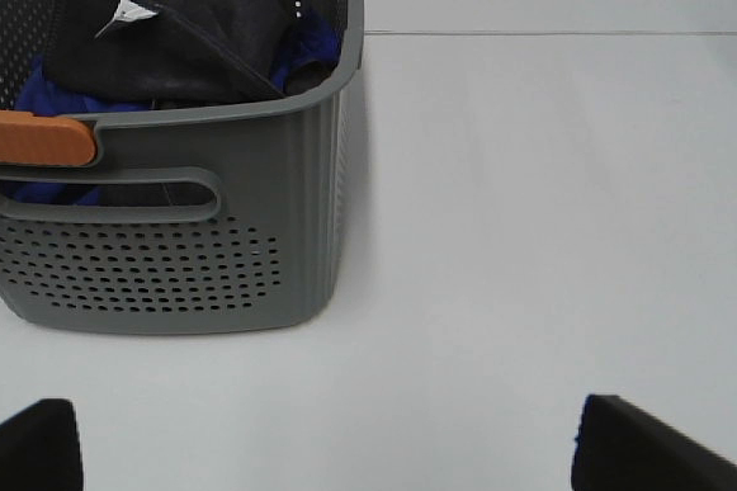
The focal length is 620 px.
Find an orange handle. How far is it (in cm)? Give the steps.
Position in the image: (8, 133)
Edges: (7, 162), (12, 111)
Apparent size = sqrt((12 - 7)^2 + (162 - 111)^2) = 51 px
Physical size ≈ 2.5 cm
Depth = focal length * physical size / apparent size = 620 * 2.5 / 51 = 30.4 cm
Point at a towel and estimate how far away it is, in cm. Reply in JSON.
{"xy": [185, 52], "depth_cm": 43.2}
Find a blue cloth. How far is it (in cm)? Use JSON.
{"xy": [46, 89], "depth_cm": 46.6}
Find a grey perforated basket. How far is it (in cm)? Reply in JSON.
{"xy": [168, 267], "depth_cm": 36.9}
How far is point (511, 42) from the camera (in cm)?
68.5
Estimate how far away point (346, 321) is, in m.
0.444
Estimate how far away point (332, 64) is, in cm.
53.7
